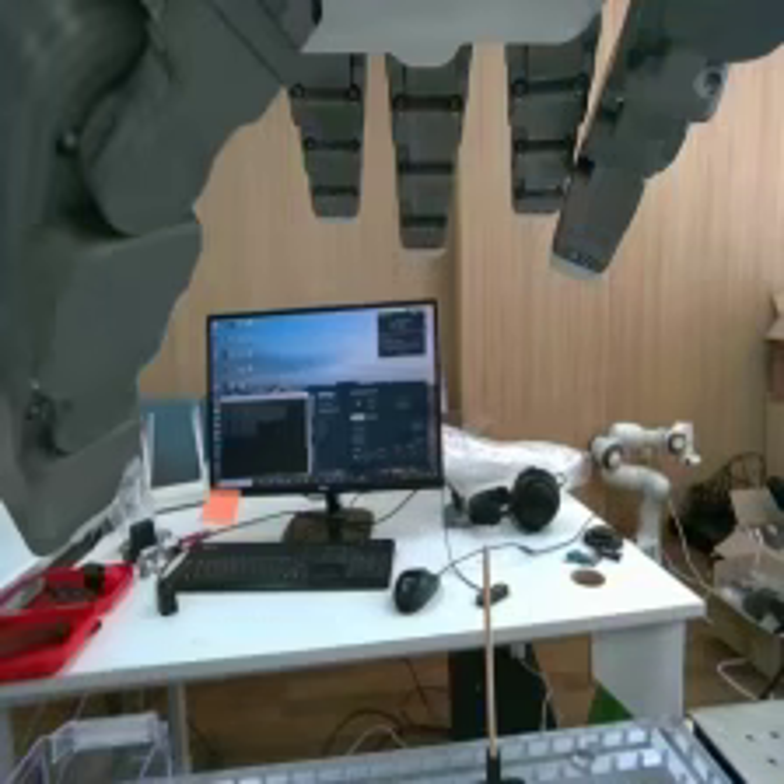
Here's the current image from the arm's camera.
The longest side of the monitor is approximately 54.0 centimetres.
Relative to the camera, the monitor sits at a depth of 110.5 centimetres.
